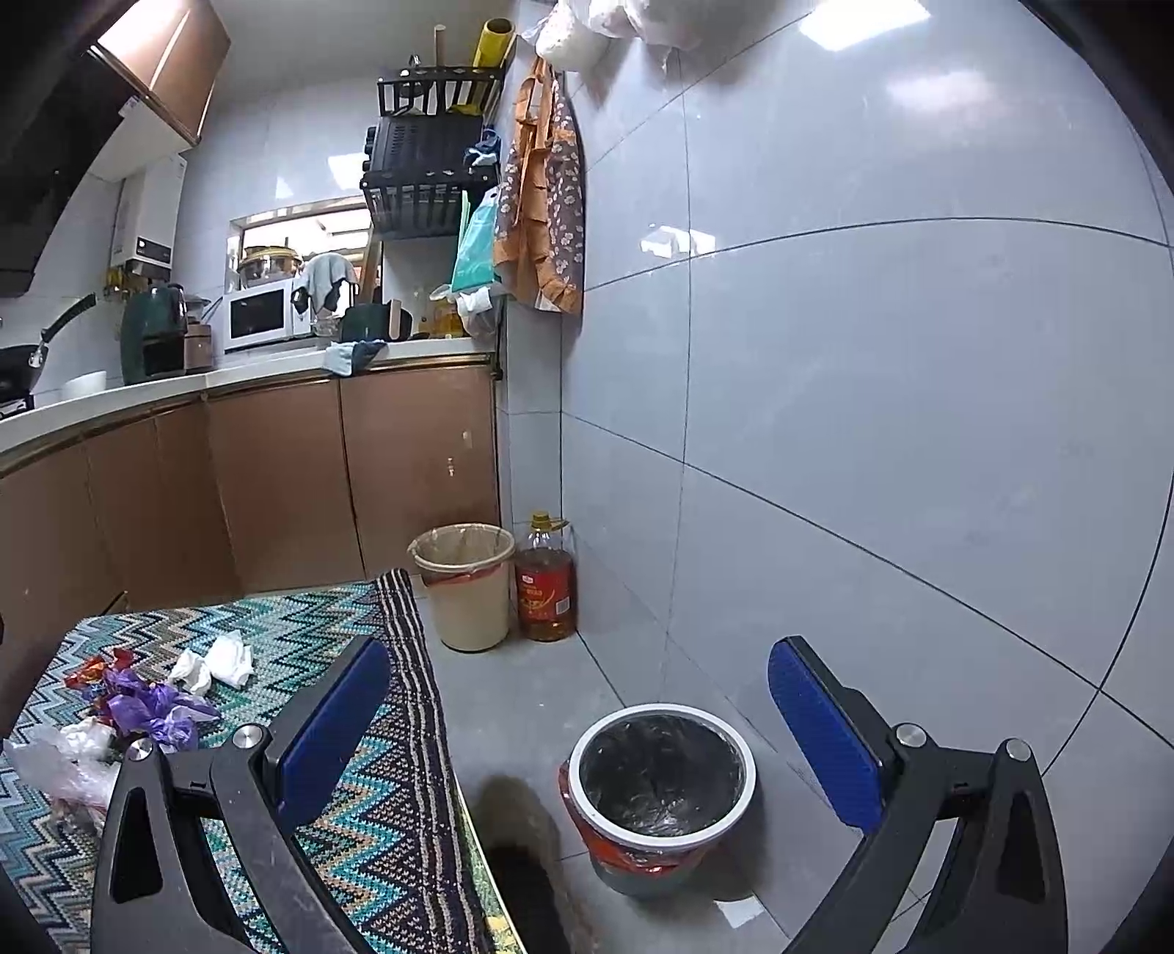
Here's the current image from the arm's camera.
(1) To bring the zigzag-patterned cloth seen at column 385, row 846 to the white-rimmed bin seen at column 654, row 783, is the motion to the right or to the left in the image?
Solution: right
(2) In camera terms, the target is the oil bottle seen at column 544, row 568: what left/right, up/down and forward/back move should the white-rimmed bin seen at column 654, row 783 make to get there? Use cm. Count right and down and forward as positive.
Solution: -21.3, -29.7, +52.0
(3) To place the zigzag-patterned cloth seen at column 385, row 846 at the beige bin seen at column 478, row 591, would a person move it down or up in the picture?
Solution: up
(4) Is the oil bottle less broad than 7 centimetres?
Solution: No.
